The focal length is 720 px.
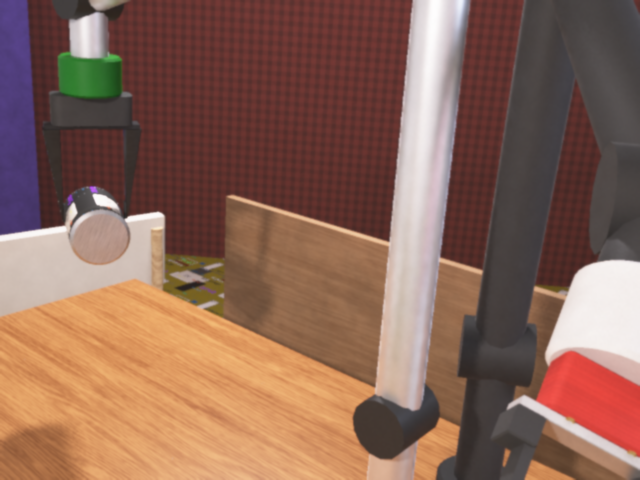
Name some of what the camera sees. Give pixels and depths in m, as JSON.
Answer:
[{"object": "can", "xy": [96, 226], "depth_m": 0.892}]

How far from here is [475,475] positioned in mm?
816

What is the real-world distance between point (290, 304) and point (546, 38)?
40.21 inches

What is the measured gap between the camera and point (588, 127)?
3.527 metres

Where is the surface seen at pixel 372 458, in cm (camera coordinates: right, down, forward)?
(5.0, 20.8, 68.2)

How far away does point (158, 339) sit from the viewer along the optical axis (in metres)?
1.206

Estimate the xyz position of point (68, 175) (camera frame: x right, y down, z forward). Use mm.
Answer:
(-1330, -341, 3791)

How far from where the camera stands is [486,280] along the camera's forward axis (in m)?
0.743

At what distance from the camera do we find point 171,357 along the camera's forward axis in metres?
1.149

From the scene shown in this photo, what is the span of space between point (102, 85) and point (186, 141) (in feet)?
9.466

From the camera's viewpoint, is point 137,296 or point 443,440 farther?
point 137,296

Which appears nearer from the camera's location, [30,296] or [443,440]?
[443,440]

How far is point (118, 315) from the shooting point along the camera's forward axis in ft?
4.220

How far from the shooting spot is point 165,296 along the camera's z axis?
4.532 ft

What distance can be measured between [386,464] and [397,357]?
0.111 metres

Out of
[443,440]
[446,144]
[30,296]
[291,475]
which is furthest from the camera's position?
[30,296]

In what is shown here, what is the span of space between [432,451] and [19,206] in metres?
2.847

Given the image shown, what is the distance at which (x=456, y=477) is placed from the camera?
0.838 metres
